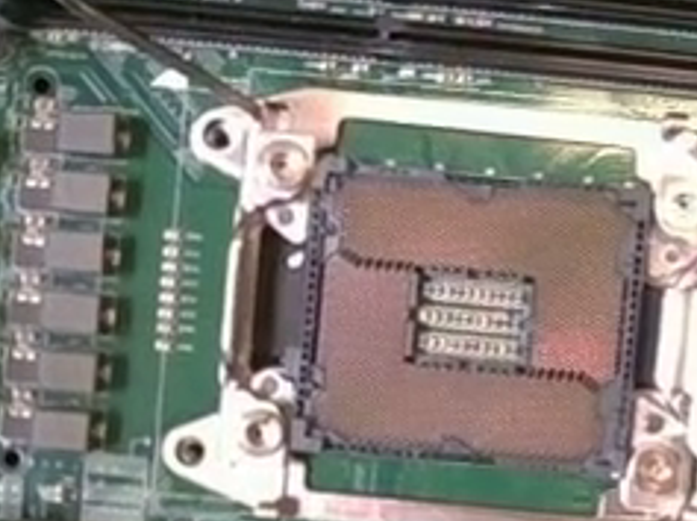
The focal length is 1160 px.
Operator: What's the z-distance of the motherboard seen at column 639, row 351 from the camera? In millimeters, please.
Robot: 209 millimeters.
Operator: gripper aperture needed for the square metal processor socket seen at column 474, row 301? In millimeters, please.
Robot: 59 millimeters.
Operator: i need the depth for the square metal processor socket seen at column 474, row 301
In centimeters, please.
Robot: 20.7 centimeters.
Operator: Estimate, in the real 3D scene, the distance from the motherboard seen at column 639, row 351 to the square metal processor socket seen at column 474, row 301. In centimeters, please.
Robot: 3.1 centimeters.
